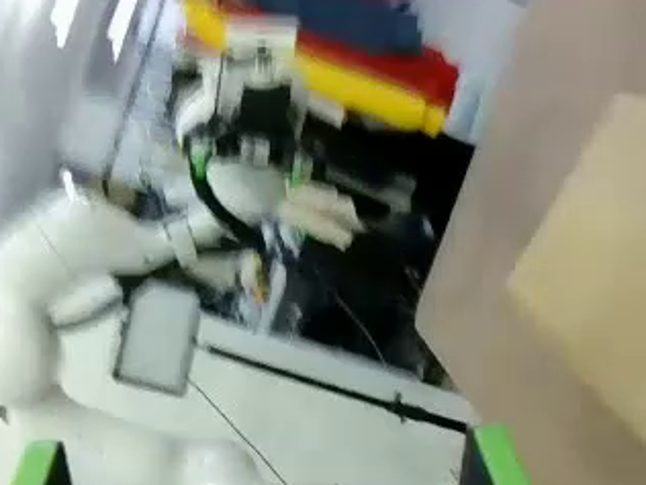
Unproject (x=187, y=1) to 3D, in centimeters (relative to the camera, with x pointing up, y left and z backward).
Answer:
(66.9, 36.9, -195.3)

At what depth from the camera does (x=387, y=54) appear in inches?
76.30

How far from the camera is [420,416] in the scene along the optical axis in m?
1.287

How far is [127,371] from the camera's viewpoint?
1.162 m

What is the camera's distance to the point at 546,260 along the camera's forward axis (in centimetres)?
60.1

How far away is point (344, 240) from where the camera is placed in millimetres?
2062

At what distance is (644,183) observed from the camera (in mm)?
489

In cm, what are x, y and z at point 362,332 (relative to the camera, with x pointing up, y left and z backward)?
(-42.7, -19.3, -350.6)

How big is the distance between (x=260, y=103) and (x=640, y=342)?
483 millimetres

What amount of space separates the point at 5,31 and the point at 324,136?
251.5 cm

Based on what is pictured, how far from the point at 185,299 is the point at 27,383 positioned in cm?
40.0

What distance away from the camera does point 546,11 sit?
0.948 m

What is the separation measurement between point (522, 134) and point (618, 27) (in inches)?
8.38

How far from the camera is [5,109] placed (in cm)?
404.7

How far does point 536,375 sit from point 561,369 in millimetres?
45

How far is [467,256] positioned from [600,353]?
504 millimetres

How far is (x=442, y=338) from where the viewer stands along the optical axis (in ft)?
3.216

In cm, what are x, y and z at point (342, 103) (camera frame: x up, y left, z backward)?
(36.7, -5.4, -193.6)
